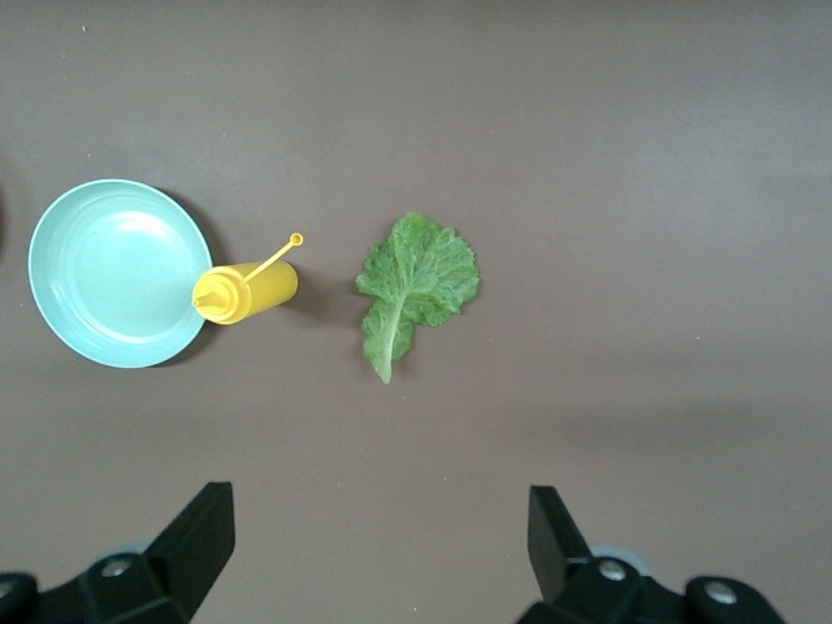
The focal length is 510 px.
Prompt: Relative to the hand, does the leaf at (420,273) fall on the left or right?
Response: right

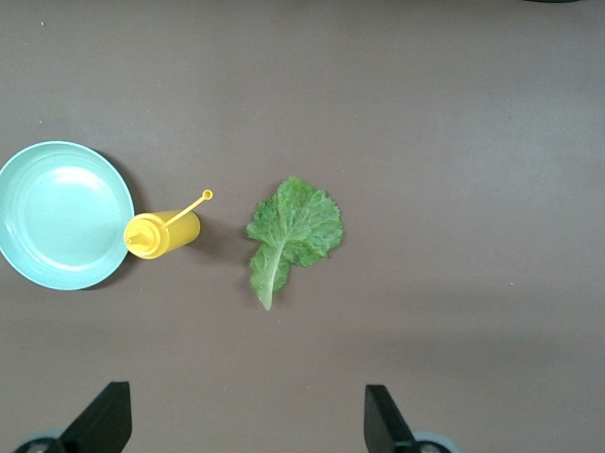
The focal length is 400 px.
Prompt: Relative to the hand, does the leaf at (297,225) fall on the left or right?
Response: right

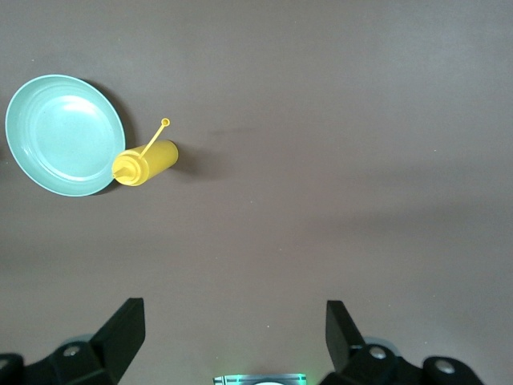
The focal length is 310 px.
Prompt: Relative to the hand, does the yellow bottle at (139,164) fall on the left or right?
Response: left

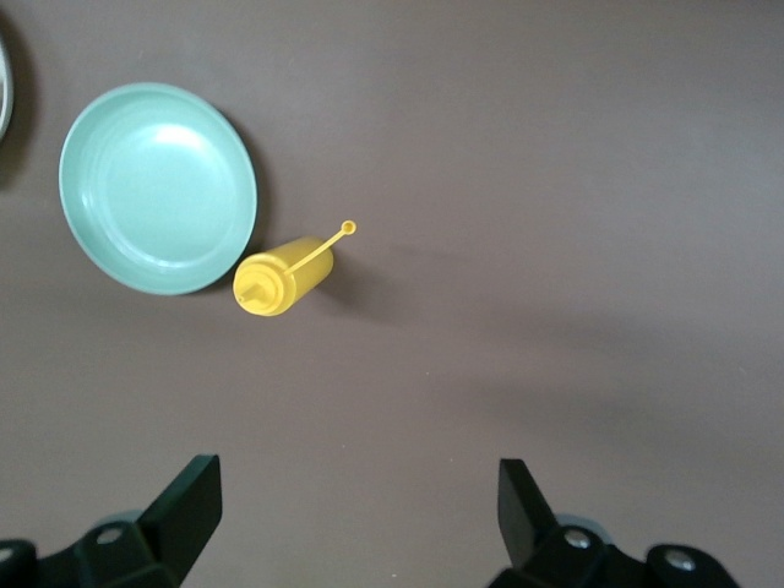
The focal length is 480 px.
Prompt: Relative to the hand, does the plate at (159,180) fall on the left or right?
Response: left

